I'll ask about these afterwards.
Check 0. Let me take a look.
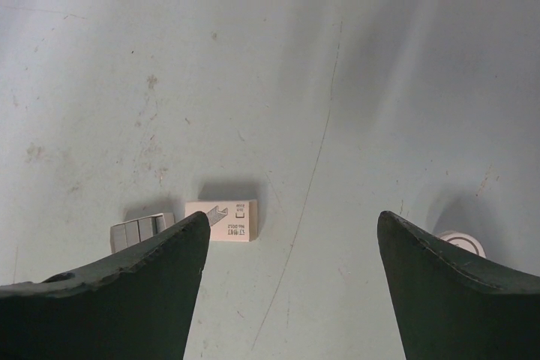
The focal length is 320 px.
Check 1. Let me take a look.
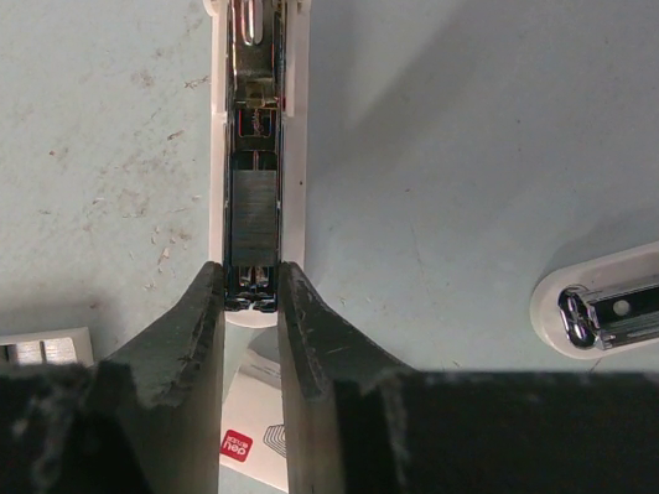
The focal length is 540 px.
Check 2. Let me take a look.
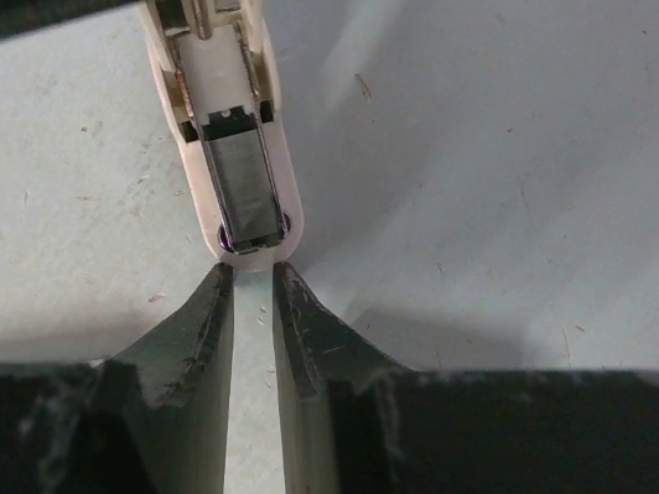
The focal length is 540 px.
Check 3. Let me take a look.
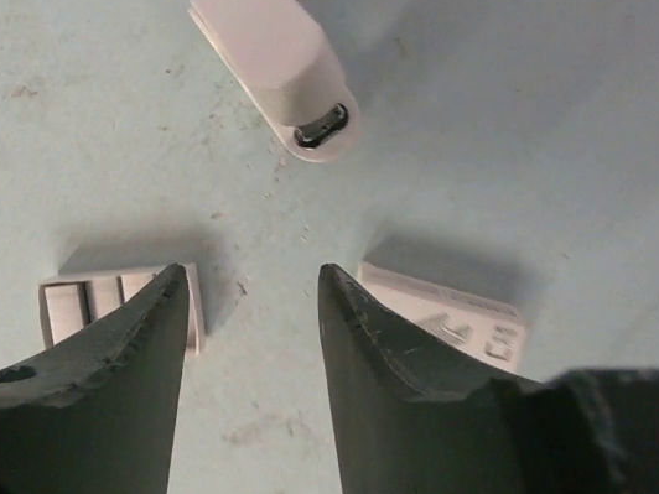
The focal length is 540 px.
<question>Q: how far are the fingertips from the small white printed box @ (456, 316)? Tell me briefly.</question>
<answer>The small white printed box @ (456, 316) is located 68 millimetres from the end effector's fingertips.</answer>
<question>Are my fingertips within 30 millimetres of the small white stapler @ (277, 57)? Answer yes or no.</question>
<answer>no</answer>
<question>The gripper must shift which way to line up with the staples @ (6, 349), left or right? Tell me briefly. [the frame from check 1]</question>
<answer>For alignment with the staples @ (6, 349), the direction of travel is left.</answer>
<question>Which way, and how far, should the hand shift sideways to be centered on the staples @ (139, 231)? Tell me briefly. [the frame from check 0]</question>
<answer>Lining my fingers up with the staples @ (139, 231) takes a sideways move of 125 millimetres left.</answer>
